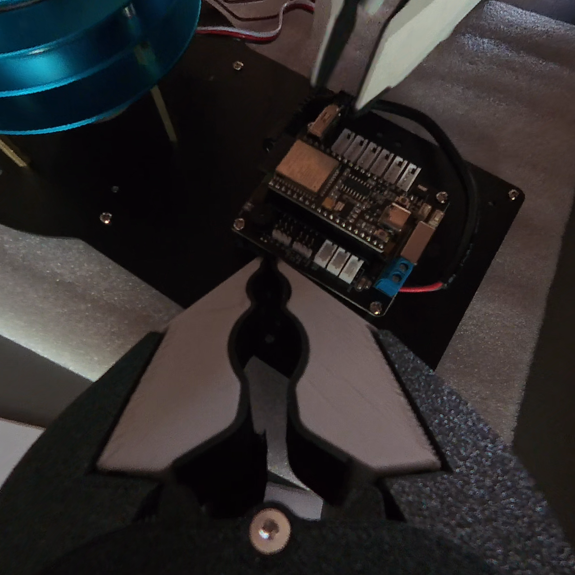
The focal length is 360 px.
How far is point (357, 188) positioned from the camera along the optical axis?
135mm

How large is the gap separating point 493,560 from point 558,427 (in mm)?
132

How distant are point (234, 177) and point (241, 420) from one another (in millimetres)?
127

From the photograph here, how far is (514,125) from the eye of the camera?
0.193 metres

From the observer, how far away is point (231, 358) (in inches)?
3.37

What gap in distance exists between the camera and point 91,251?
164 mm

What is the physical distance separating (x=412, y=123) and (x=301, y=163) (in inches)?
3.59

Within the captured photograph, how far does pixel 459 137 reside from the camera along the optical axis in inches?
7.47

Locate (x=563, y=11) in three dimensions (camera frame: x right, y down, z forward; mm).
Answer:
(162, -162, 223)

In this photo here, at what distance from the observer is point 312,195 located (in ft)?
0.435

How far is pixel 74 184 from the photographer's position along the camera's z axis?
165mm

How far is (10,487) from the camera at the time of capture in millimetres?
58

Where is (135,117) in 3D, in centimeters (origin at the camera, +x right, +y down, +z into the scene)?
(-7.5, -8.3, 17.7)

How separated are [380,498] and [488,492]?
0.060 feet

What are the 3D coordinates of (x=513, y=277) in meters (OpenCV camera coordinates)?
(0.103, -0.005, 0.169)

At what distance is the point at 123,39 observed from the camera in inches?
4.47

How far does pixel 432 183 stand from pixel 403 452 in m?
0.139
